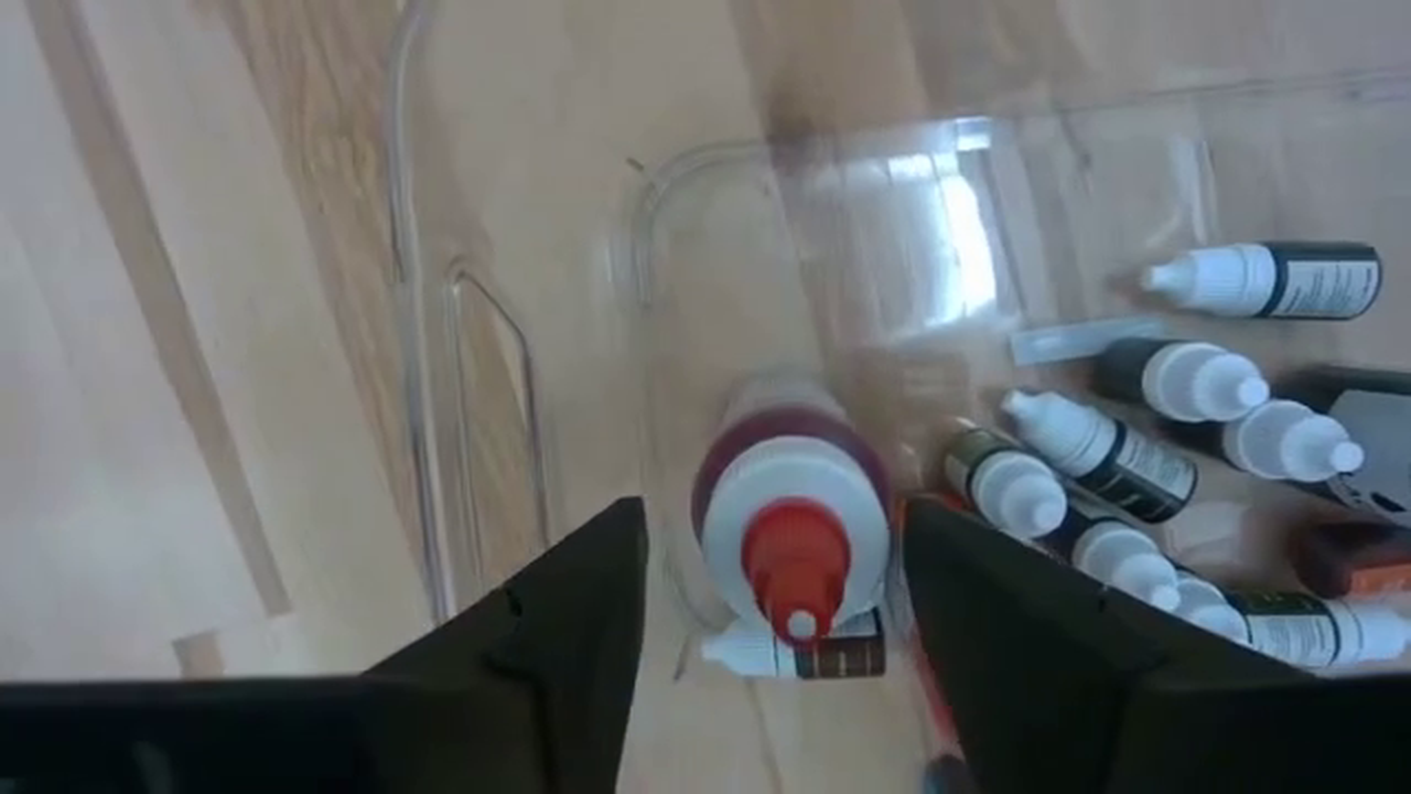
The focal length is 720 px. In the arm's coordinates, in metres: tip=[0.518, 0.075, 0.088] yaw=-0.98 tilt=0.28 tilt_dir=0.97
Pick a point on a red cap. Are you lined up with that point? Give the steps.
Red cap: pixel (796, 552)
Spot straight below the gripper: (776, 521)
Offset right in the image ~ 0.003 m
Offset up in the image ~ 0.001 m
Image right, in the arm's axes = (cos(yaw), sin(yaw)) = (cos(-0.98), sin(-0.98)) = (0.557, -0.830)
Image up, in the arm's axes = (-sin(yaw), cos(yaw)) = (0.830, 0.557)
Move = offset right * image right + offset up * image up = 0.003 * (0.557, -0.830) + 0.001 * (0.830, 0.557) = (0.003, -0.002) m
Goal = tip + move = (0.518, 0.075) + (0.003, -0.002) = (0.521, 0.073) m
Distance to move = sqrt(0.003**2 + (-0.002)**2) = 0.004 m
Lined up (within 0.02 m)? 0.004 < 0.02, so yes
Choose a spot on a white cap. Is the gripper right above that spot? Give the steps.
White cap: pixel (1290, 444)
Spot straight below the gripper: (776, 521)
Offset right in the image ~ 0.109 m
Offset up in the image ~ 0.004 m
Image right, in the arm's axes = (cos(yaw), sin(yaw)) = (cos(-0.98), sin(-0.98)) = (0.557, -0.830)
Image up, in the arm's axes = (-sin(yaw), cos(yaw)) = (0.830, 0.557)
Move = offset right * image right + offset up * image up = 0.109 * (0.557, -0.830) + 0.004 * (0.830, 0.557) = (0.064, -0.088) m
Goal = tip + move = (0.518, 0.075) + (0.064, -0.088) = (0.582, -0.013) m
Distance to move = sqrt(0.064**2 + (-0.088)**2) = 0.109 m
Lined up (within 0.02 m)? 0.109 >= 0.02, so no
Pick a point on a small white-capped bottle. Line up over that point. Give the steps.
Small white-capped bottle: pixel (1271, 279)
Spot straight below the gripper: (776, 521)
Offset right in the image ~ 0.113 m
Offset up in the image ~ 0.041 m
Image right, in the arm's axes = (cos(yaw), sin(yaw)) = (cos(-0.98), sin(-0.98)) = (0.557, -0.830)
Image up, in the arm's axes = (-sin(yaw), cos(yaw)) = (0.830, 0.557)
Move = offset right * image right + offset up * image up = 0.113 * (0.557, -0.830) + 0.041 * (0.830, 0.557) = (0.097, -0.071) m
Goal = tip + move = (0.518, 0.075) + (0.097, -0.071) = (0.615, 0.004) m
Distance to move = sqrt(0.097**2 + (-0.071)**2) = 0.120 m
Lined up before the move (within 0.02 m)? 0.120 >= 0.02, so no
